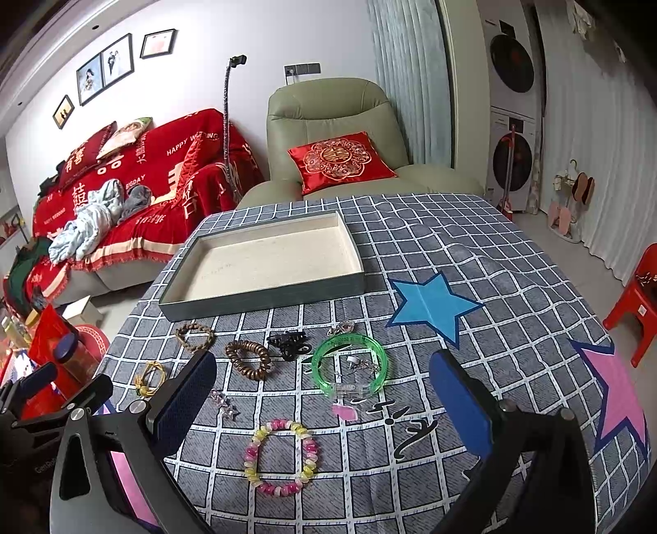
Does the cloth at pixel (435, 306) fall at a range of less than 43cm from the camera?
Yes.
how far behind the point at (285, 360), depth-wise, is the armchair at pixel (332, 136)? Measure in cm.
94.3
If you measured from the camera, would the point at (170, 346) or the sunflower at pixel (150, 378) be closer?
sunflower at pixel (150, 378)
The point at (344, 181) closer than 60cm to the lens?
No.
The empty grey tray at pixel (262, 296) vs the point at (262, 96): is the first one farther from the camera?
No.
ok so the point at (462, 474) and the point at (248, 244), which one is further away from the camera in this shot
point at (248, 244)
